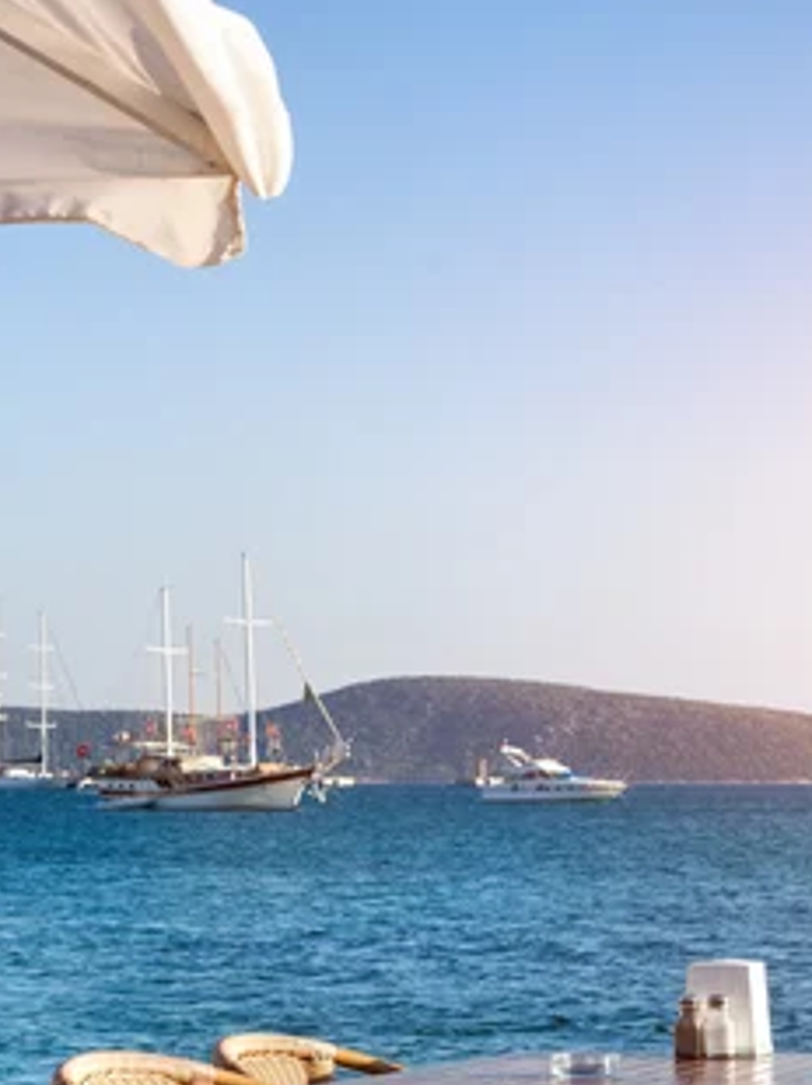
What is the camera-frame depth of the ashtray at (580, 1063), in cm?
373.3
